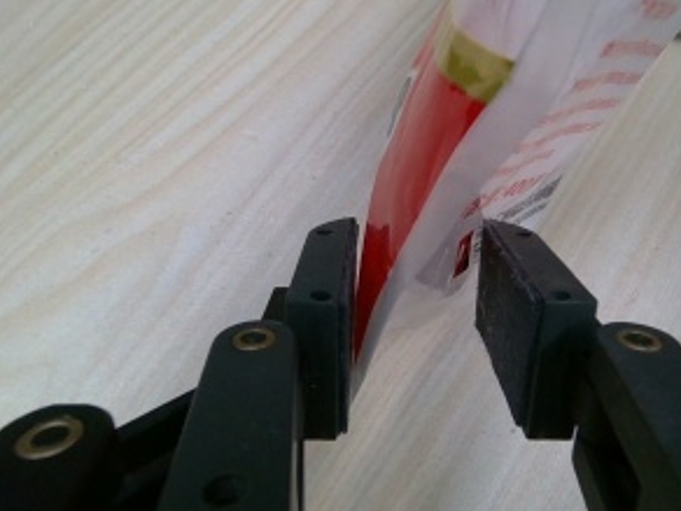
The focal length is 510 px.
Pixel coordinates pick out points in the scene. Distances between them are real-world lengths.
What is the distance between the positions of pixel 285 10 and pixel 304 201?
0.295ft

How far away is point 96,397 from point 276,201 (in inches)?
3.19

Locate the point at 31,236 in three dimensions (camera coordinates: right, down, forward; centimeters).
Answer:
(-9.9, -0.6, 17.3)

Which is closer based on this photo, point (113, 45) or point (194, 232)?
point (194, 232)

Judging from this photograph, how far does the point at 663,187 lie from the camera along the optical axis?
7.02 inches

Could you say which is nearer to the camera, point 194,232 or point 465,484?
point 465,484

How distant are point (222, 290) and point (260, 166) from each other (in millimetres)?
47

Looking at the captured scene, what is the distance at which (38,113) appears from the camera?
0.19 metres

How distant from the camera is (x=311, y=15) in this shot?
0.21 metres

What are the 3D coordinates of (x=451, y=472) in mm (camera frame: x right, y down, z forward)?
(32, 62, 142)

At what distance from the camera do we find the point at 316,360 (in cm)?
8.0

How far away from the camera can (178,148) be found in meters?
0.19

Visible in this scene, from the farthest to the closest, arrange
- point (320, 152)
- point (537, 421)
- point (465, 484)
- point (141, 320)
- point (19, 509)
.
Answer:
point (320, 152)
point (141, 320)
point (465, 484)
point (537, 421)
point (19, 509)

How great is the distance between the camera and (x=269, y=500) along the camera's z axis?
4.9 centimetres

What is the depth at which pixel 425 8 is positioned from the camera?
0.21 m

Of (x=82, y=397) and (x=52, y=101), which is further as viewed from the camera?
(x=52, y=101)

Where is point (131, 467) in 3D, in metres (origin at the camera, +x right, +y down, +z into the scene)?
(-0.026, 0.027, 0.066)

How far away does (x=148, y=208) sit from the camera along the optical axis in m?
0.18

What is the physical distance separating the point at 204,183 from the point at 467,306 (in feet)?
0.33

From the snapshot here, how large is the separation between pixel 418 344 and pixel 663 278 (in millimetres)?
89

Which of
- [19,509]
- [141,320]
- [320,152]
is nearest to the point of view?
[19,509]

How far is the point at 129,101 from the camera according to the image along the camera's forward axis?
19.4 centimetres
